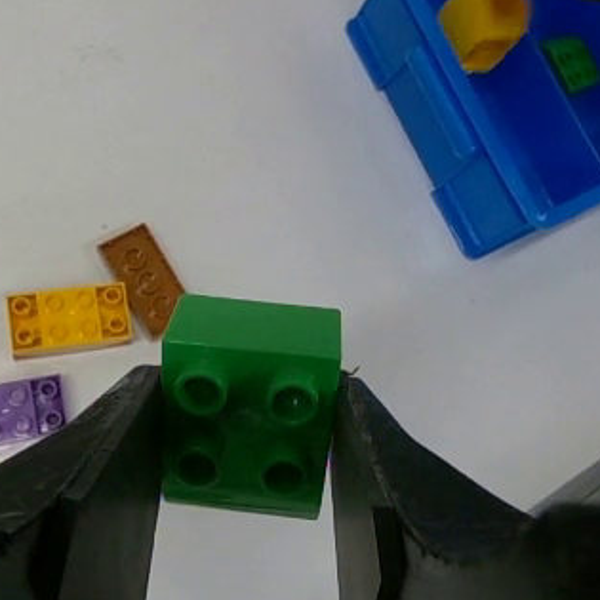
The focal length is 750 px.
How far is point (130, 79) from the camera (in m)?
0.469
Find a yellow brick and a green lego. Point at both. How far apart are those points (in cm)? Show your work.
Yellow brick: pixel (71, 319), depth ≈ 39.8 cm
Green lego: pixel (248, 366), depth ≈ 13.2 cm
Gap in the image plane ≈ 10.4 cm
Depth gap = 39.8 - 13.2 = 26.6 cm
Total distance = √(gap in the image plane² + depth gap²) = √(10.4² + 26.6²) = 28.6 cm
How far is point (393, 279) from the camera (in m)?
0.491
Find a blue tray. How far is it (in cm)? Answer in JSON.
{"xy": [557, 157], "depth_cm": 51.2}
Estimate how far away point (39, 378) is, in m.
0.412
